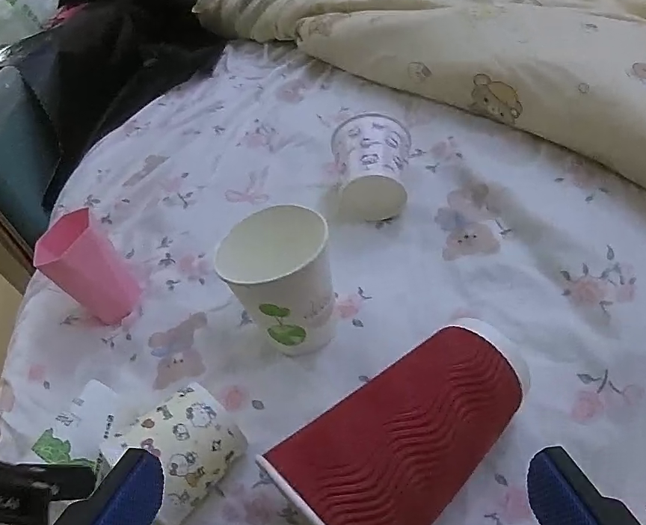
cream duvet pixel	(626,28)
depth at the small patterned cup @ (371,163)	34.4 centimetres
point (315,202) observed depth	41.2 centimetres
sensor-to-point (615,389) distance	21.6 centimetres
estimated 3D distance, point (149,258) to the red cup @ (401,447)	32.3 centimetres
